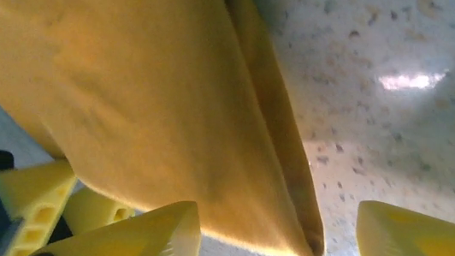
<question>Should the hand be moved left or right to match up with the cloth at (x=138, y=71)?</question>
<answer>From what I can see, left.</answer>
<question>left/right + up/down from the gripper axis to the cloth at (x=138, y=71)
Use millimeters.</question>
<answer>Move the gripper 43 millimeters to the left and 32 millimeters up.</answer>
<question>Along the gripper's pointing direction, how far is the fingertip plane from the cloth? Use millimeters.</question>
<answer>28 millimeters in the pointing direction.</answer>
